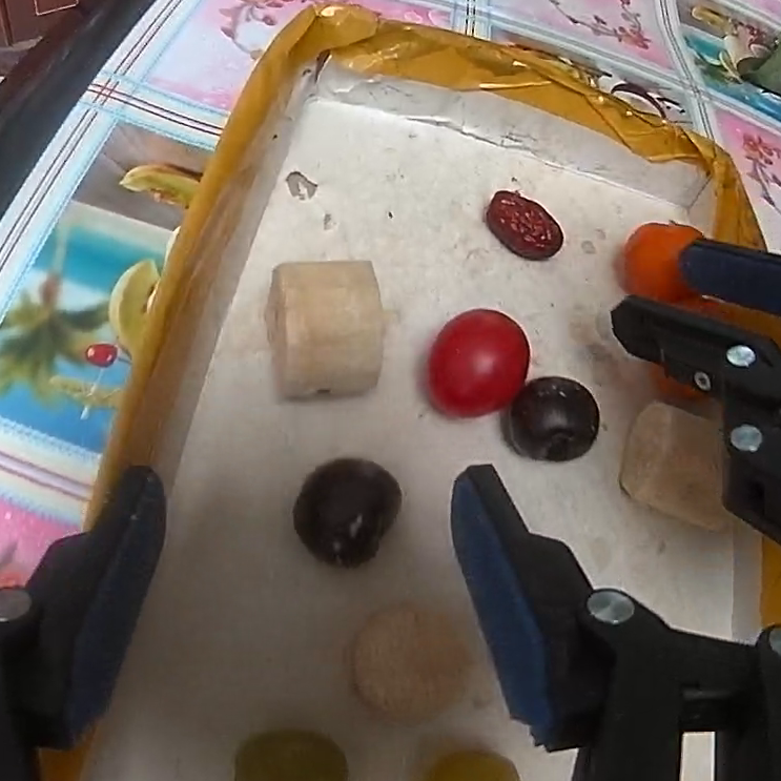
Query: After the wrist spins the camera half a turn around its viewing axis, where would the red tomato located at (481,353) be relative to the dark round fruit located at (347,506): right or left?
Result: left
Query: If the dark round fruit located at (347,506) tows the red tomato located at (481,353) behind it, which way is the pair heading in the image, left or right?
Result: left
